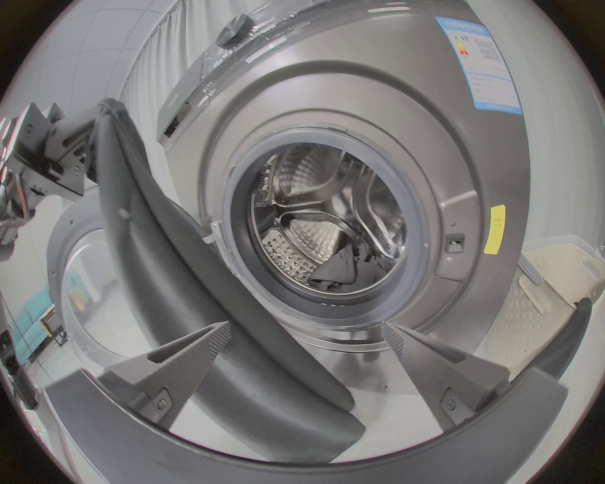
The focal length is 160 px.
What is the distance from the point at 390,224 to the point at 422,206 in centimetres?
32.8

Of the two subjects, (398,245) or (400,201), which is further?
(398,245)

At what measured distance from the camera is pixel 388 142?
139mm

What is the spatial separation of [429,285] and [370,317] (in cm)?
10.7

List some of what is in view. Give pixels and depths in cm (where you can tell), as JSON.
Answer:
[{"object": "hanging garment", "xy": [188, 283]}, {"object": "drum", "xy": [347, 267], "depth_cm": 41.8}]

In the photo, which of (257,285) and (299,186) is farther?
(299,186)

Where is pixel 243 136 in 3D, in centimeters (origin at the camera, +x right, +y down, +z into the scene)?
(-8.7, -15.2, 20.3)

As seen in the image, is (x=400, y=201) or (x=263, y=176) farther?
(x=263, y=176)

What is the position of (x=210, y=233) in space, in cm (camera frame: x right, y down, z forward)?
(-19.9, -1.7, 32.6)

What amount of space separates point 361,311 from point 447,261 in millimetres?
161

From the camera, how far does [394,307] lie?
0.683 ft

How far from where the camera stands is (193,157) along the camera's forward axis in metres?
0.25

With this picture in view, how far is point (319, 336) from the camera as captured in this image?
317mm

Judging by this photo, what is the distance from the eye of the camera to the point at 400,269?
0.23m

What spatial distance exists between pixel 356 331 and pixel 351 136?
0.30 m

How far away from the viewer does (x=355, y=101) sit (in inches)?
5.18

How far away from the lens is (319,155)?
0.46 metres

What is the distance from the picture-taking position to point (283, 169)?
532 mm
